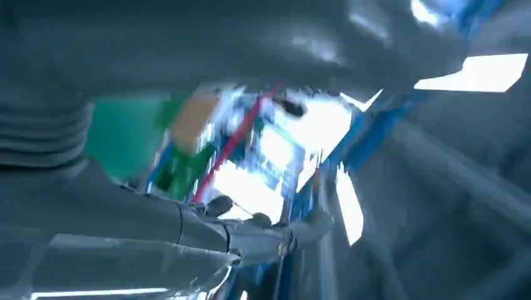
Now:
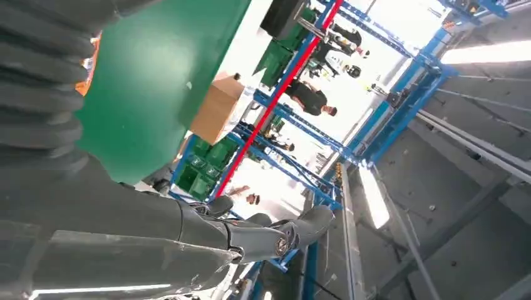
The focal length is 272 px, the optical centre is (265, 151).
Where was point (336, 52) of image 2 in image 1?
hidden
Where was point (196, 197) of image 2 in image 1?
hidden
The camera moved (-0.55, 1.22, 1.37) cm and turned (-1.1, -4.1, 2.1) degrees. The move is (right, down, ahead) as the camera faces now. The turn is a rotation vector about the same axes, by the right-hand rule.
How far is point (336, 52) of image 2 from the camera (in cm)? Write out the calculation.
In image 1: hidden, so can't triangulate
Depth by eye ≈ 389.7 cm
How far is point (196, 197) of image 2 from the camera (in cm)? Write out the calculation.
In image 1: hidden, so can't triangulate
Depth by eye ≈ 333.1 cm
